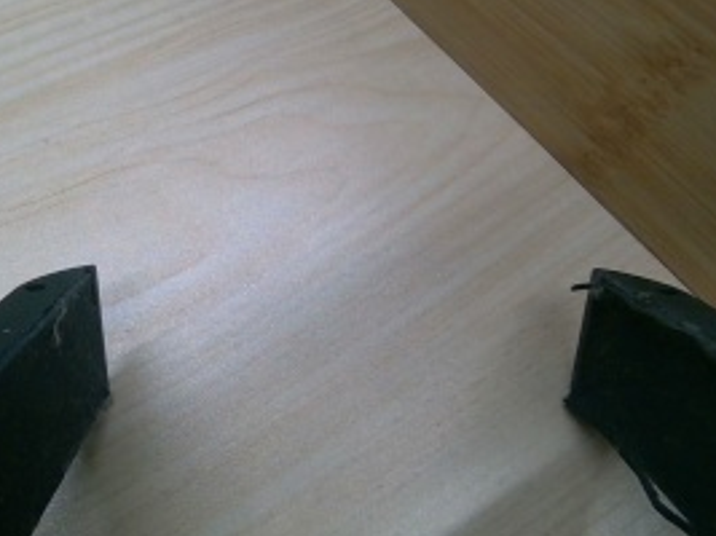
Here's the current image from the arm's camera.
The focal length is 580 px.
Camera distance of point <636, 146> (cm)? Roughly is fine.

about 11 centimetres

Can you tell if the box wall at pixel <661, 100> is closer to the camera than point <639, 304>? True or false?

false

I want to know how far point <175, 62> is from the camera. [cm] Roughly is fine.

about 13 centimetres

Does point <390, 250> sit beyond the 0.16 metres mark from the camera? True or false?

false

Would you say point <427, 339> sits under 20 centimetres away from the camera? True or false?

true

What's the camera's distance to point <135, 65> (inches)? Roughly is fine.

about 5 inches

